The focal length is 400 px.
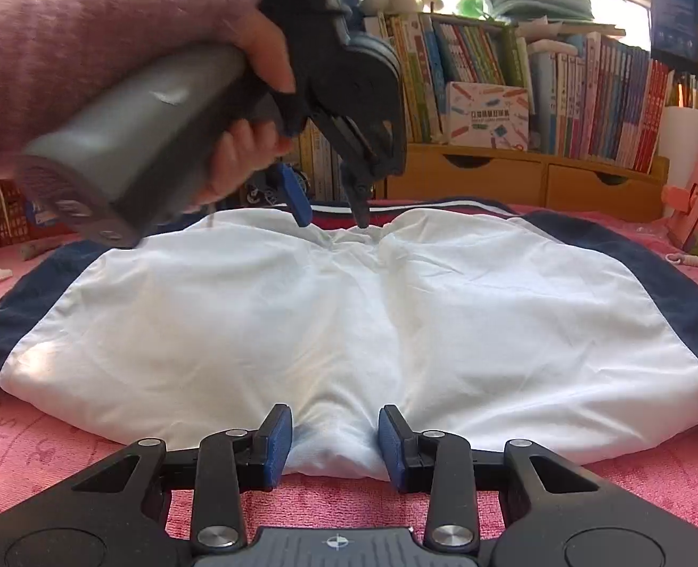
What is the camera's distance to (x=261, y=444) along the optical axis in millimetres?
90

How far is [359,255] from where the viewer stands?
25.6 cm

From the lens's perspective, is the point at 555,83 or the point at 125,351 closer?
the point at 125,351

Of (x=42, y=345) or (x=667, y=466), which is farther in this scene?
(x=42, y=345)

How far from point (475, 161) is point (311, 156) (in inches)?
8.97

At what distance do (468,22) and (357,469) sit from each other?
2.014ft

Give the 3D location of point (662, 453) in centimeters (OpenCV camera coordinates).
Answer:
(14.8, 7.4, 13.1)

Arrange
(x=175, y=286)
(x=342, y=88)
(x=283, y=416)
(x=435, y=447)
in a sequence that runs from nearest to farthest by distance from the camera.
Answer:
(x=435, y=447), (x=283, y=416), (x=342, y=88), (x=175, y=286)

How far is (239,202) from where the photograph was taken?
0.535 metres

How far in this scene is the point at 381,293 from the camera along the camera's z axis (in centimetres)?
21.8

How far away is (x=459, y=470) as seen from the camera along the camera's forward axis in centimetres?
7.4

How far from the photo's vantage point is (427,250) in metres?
0.236

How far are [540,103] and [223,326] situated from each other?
1.829 feet

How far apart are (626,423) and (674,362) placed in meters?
0.044

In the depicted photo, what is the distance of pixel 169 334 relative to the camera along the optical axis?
0.162 m

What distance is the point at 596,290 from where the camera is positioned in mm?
193

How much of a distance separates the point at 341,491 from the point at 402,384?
0.049m

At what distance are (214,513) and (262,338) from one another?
11.6 cm

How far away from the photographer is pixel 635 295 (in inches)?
7.17

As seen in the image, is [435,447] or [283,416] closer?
[435,447]

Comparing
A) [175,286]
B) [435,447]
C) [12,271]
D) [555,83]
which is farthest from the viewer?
[555,83]

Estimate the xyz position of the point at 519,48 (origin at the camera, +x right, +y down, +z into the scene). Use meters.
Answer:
(0.257, -0.364, 0.492)

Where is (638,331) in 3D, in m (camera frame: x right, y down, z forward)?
(0.148, 0.020, 0.164)
